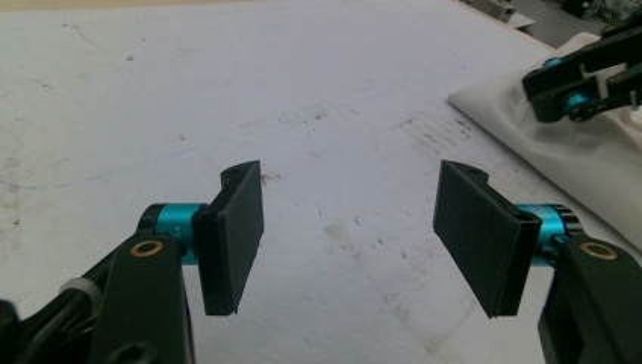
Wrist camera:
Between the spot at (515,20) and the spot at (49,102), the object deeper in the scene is the spot at (515,20).
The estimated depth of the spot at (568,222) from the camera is 7.8 cm.
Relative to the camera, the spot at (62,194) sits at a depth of 15.9 cm.
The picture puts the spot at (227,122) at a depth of 22.1 cm.
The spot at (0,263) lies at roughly 13.3 cm from the camera.
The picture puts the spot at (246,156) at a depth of 20.1 cm.
